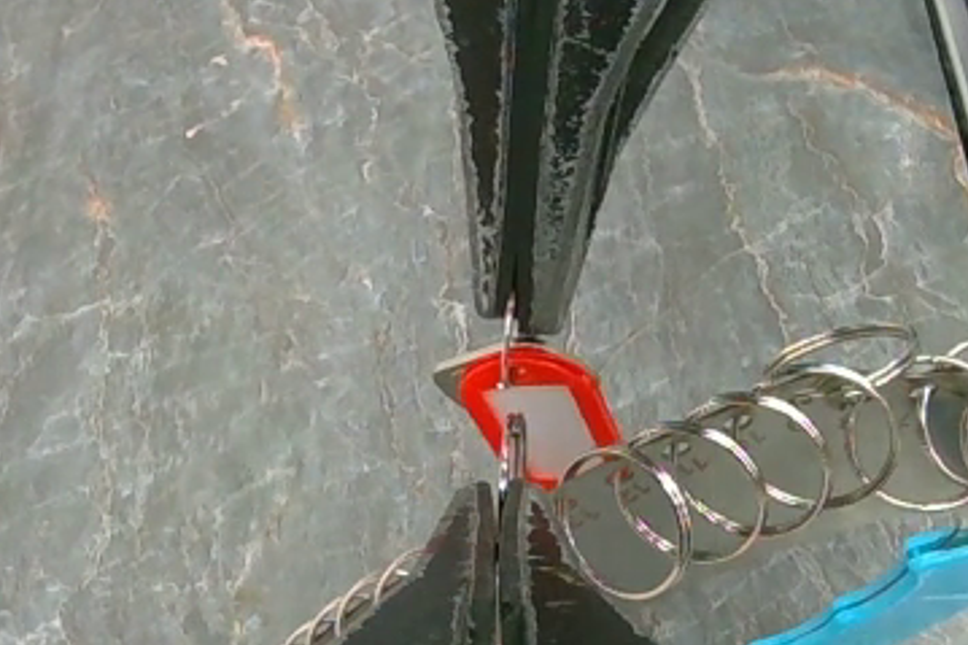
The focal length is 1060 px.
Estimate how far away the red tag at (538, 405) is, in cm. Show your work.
Physical size ≈ 2.0 cm
Opposite edges: (487, 442), (588, 370)
Size in the image = √((588 − 487)² + (442 − 370)²) = 124 px
Distance from the camera = focal length × physical size ÷ size in the image = 1060 × 2.0 ÷ 124 = 17.1 cm
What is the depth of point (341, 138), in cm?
45.9
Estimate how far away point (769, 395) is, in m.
0.145
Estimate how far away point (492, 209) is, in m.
0.138
